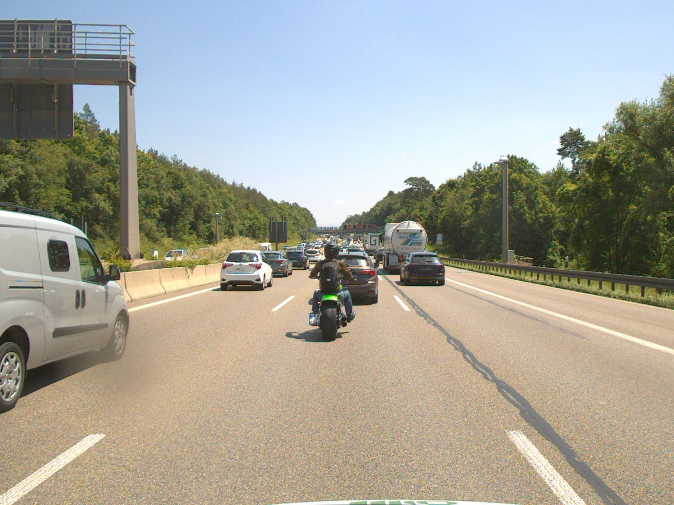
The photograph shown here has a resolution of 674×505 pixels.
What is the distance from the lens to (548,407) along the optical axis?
6666mm

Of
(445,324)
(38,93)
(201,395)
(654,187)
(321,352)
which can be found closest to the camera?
(201,395)

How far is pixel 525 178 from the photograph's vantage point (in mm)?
77966

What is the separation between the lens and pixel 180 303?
19.8m

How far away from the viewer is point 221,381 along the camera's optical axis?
26.1 ft

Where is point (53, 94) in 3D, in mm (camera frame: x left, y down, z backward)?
(9860, -5237, -24151)

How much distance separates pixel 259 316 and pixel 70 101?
13.1m

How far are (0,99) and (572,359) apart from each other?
73.2ft

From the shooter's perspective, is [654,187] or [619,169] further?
[619,169]

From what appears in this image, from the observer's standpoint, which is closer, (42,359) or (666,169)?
(42,359)

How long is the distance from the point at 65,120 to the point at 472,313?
16.2m

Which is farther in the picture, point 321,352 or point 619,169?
point 619,169

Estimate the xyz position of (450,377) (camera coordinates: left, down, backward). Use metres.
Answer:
(-1.39, 1.47, -8.32)

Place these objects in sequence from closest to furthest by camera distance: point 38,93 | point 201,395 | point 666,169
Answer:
point 201,395
point 38,93
point 666,169

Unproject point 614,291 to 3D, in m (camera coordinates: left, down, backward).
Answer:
(-10.09, 1.37, -24.30)

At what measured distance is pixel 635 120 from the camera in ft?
147

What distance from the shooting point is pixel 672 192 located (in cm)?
3769

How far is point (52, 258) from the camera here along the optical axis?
24.6ft

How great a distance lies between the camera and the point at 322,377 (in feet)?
27.1

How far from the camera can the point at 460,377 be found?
27.2 feet

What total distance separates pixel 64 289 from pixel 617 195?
5148 cm

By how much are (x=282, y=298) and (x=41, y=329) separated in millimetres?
15113

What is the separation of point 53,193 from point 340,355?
2798 inches
